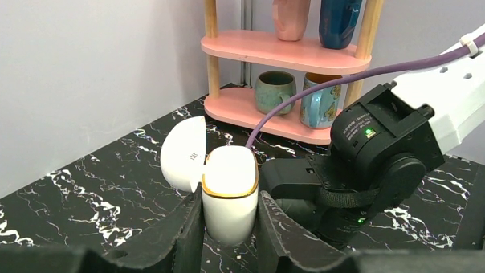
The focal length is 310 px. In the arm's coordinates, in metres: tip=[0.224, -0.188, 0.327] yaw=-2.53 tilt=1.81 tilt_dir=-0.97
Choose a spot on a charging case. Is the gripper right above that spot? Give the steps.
Charging case: pixel (230, 177)
Going straight down, the gripper lands at: (229, 197)
Gap right in the image ~ 0.001 m
Gap up in the image ~ -0.016 m, ignoring height (the point only appears above the landing spot because of the viewpoint)
Image right, in the arm's axes = (cos(yaw), sin(yaw)) = (cos(-2.53), sin(-2.53)) = (-0.819, -0.574)
Image up, in the arm's axes = (-sin(yaw), cos(yaw)) = (0.574, -0.819)
Move = gap right * image right + gap up * image up = 0.001 * (-0.819, -0.574) + (-0.016) * (0.574, -0.819) = (-0.010, 0.013) m
Goal = tip + move = (0.224, -0.188) + (-0.010, 0.013) = (0.214, -0.175) m
Length of the move = sqrt((-0.010)**2 + 0.013**2) = 0.016 m
Lined up (within 0.02 m)? 0.016 < 0.02, so yes
